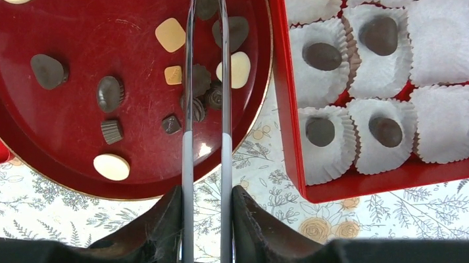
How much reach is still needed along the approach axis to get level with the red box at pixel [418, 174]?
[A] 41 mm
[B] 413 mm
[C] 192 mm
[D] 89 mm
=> [D]
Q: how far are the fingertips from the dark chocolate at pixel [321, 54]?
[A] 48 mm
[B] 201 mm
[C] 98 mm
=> [B]
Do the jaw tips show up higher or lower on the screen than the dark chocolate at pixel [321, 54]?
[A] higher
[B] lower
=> [B]
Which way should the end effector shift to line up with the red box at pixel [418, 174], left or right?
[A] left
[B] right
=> [B]
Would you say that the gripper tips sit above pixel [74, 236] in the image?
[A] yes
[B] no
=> [A]
